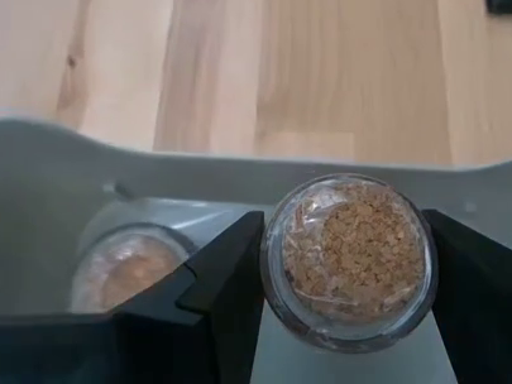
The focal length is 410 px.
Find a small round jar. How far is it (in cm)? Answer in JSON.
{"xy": [349, 270], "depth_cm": 7.9}
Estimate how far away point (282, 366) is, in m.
0.169
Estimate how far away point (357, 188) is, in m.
0.086
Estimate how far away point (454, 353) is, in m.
0.081
